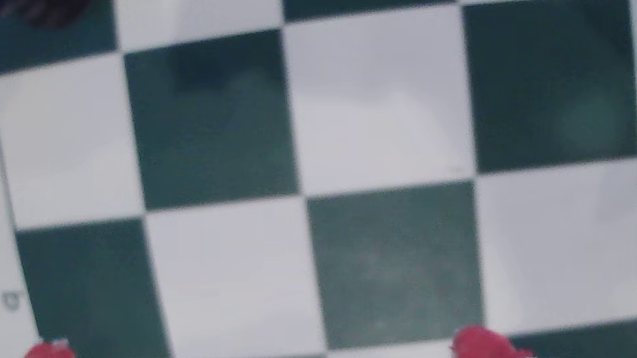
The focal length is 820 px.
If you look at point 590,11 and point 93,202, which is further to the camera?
point 93,202

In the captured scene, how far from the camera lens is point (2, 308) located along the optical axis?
195 millimetres

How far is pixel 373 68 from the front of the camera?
0.172m

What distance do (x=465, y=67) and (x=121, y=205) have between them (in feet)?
0.274

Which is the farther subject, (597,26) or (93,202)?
(93,202)

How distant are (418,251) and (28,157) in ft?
0.310

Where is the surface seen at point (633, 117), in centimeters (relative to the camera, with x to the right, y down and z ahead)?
(6.8, -1.4, 16.6)

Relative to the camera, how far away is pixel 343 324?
0.183 metres

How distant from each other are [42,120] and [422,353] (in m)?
0.104

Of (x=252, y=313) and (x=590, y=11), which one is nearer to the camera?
(x=590, y=11)

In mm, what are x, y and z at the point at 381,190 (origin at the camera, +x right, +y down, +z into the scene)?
(13, 2, 176)

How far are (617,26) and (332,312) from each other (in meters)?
0.089

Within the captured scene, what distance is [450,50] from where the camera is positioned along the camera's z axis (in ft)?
0.554

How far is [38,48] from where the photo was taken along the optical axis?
180 millimetres

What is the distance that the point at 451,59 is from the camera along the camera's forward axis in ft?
0.556

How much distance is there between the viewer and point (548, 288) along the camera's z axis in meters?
0.176

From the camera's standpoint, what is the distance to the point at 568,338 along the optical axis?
0.582 ft

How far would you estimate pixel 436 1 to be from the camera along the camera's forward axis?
6.59 inches

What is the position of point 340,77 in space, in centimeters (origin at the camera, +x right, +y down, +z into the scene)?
(0.4, -2.1, 17.3)

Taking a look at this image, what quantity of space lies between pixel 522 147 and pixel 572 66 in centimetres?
2.1

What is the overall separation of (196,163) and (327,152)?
29 mm
